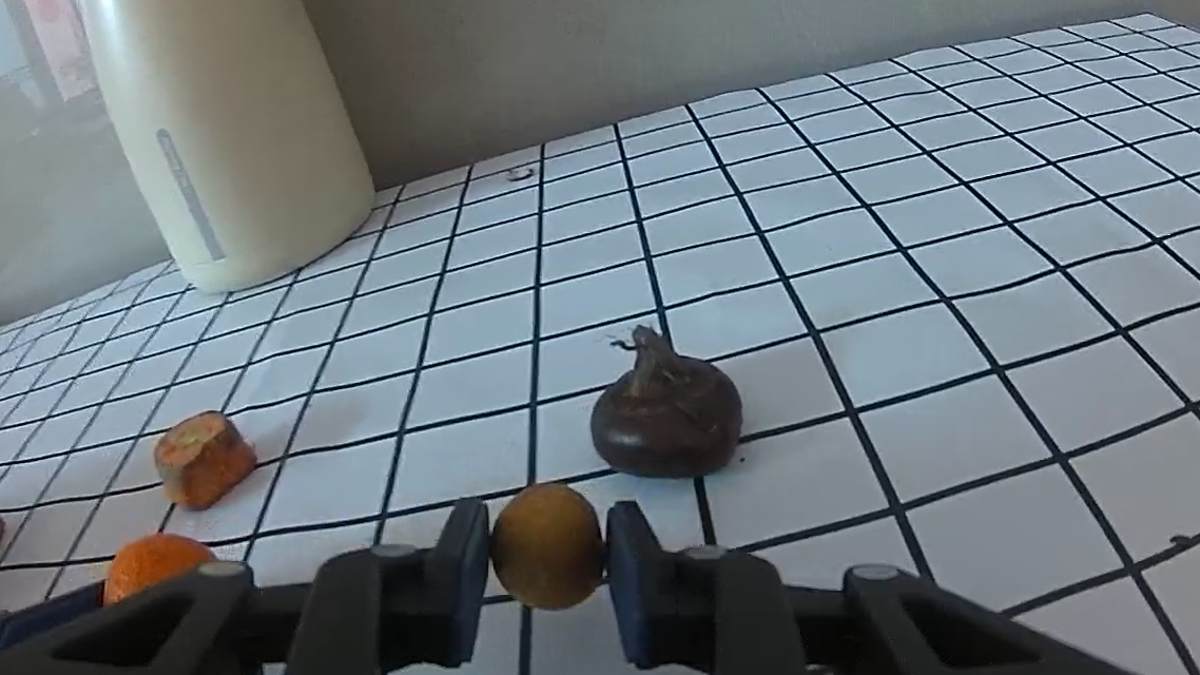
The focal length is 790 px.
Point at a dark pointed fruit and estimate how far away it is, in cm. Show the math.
Location: (670, 418)
Edges: (609, 386), (733, 452)
Apparent span = √((733 − 609)² + (452 − 386)²) = 140 px
Actual span ≈ 3.7 cm
Distance from the camera = focal length × actual span ÷ apparent span = 790 × 3.7 ÷ 140 = 20.9 cm
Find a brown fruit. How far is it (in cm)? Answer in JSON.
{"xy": [546, 537], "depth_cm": 12.8}
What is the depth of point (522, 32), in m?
0.462
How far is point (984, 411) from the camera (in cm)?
18.6
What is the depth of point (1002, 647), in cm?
6.8
